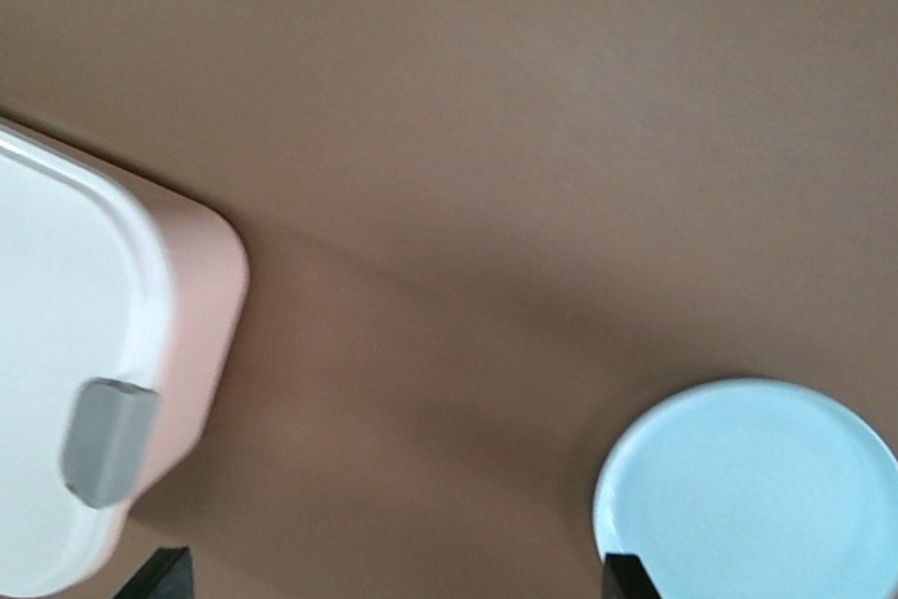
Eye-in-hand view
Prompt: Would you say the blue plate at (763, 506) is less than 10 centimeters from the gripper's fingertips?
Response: No.

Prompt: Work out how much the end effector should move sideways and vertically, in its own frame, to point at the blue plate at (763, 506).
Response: Right 21.0 centimeters, down 9.1 centimeters.

